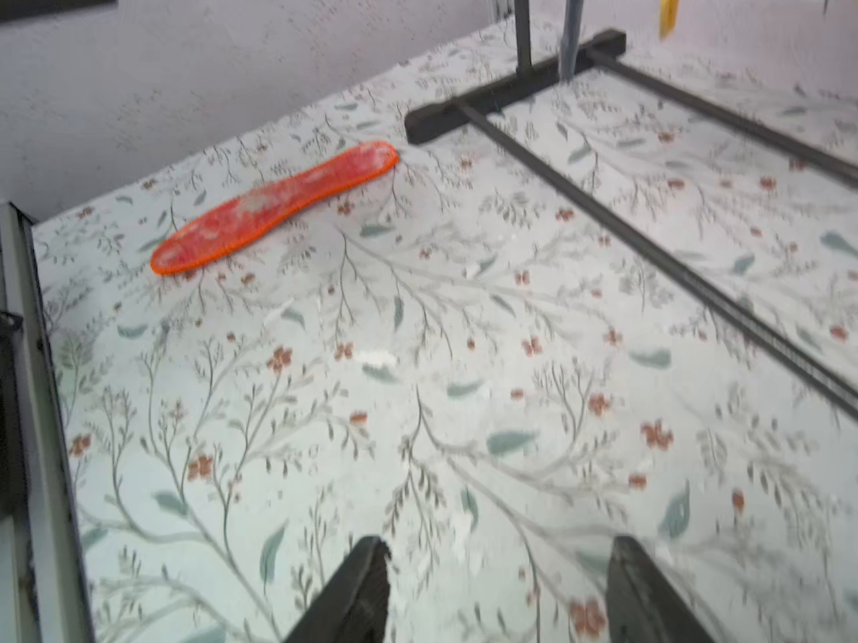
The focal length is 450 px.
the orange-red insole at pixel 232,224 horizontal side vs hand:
Left.
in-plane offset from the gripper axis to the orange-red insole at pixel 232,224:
Left: 25 cm; down: 3 cm.
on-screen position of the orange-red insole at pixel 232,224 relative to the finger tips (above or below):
Above.
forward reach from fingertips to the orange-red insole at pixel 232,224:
34 cm.
